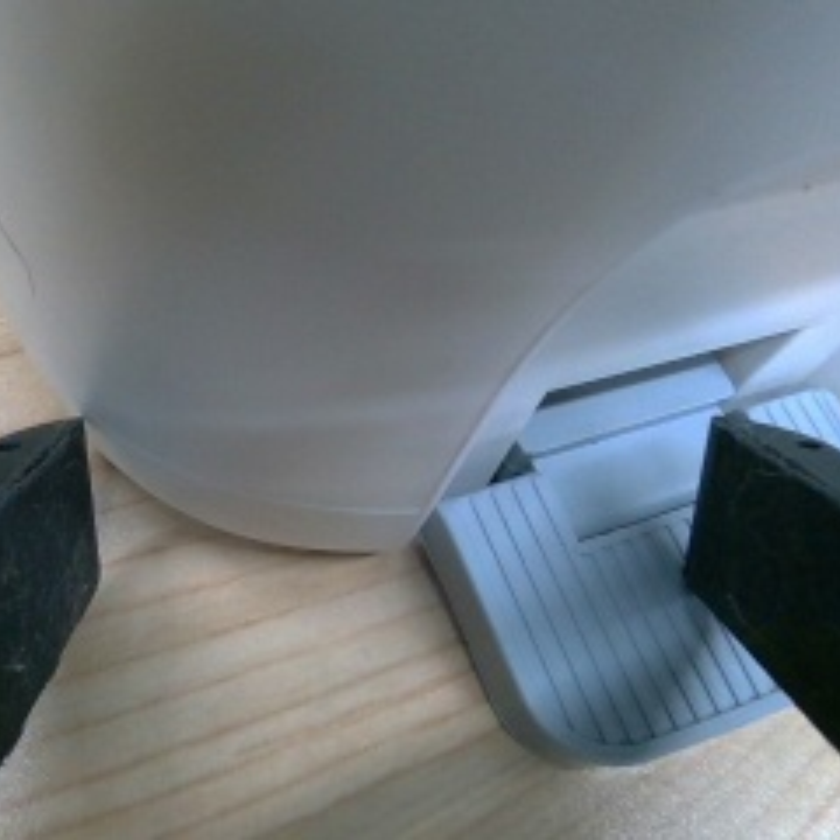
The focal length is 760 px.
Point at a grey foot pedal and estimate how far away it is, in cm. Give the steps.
Location: (621, 677)
Edge pixels: (560, 449), (662, 754)
Span in the image = sqrt((662 - 560)**2 + (754 - 449)**2) = 322 px
Real span ~ 4.2 cm
Depth = focal length * real span / span in the image = 760 * 4.2 / 322 = 9.9 cm
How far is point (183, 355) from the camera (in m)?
0.08
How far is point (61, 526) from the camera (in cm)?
8.2
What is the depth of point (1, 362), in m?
0.12
